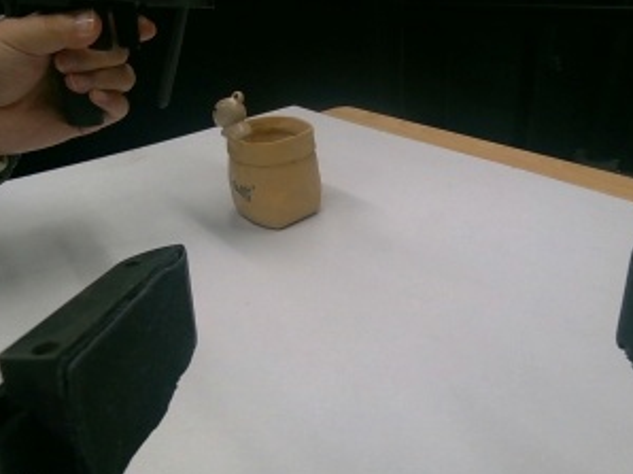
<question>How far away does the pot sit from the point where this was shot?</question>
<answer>~37.3 cm</answer>
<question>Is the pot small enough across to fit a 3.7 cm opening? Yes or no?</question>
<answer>No</answer>
